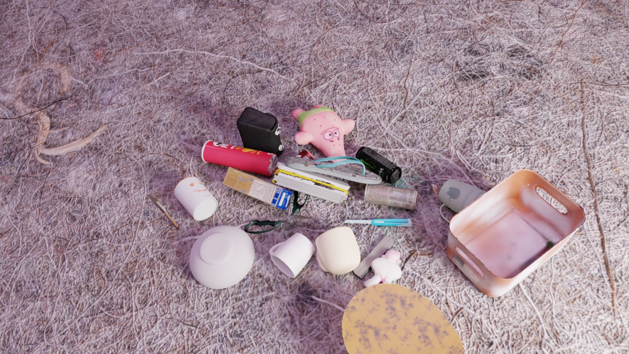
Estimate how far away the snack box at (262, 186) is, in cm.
125.7
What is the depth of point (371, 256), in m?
1.133
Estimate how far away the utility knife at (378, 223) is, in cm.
119.1
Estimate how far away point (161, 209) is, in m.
1.223
